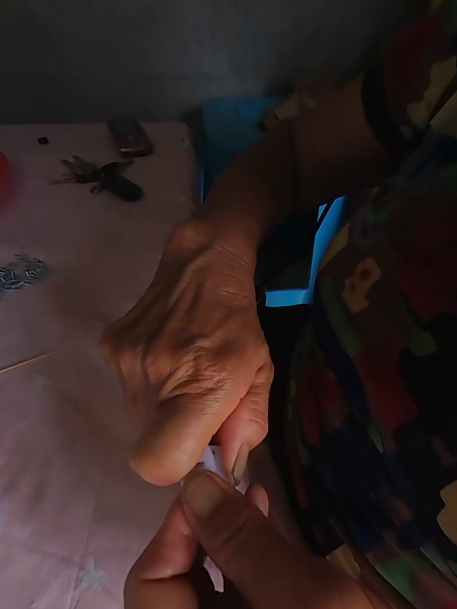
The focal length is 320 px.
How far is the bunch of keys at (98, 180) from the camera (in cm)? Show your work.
Endpoints: (50, 182), (142, 190)
Actual span ≈ 12.8 cm
Span in pixels = √((142 - 50)² + (190 - 182)²) = 92 px
Depth = focal length · actual span / span in pixels = 320 · 12.8 / 92 = 44.5 cm
